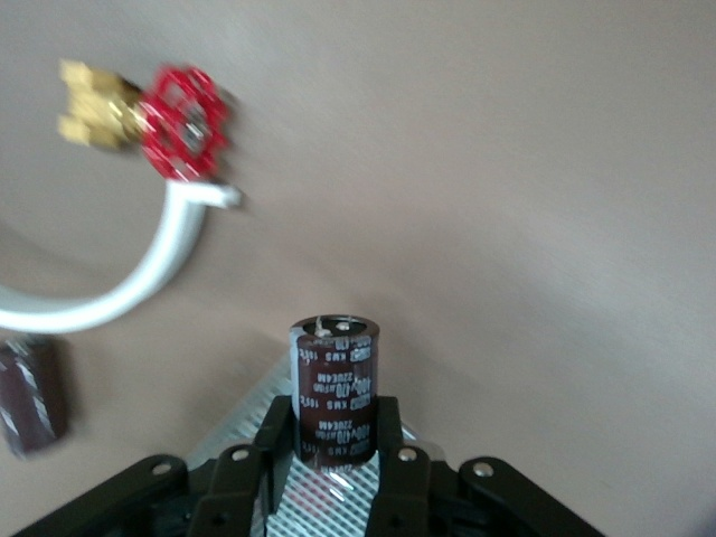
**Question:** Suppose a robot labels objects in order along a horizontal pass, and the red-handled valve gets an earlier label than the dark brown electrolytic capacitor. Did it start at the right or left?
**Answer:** left

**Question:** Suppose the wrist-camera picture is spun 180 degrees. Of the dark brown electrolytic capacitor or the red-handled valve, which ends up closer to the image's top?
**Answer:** the dark brown electrolytic capacitor

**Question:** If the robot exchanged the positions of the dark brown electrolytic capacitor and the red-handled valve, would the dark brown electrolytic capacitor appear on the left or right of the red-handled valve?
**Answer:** left

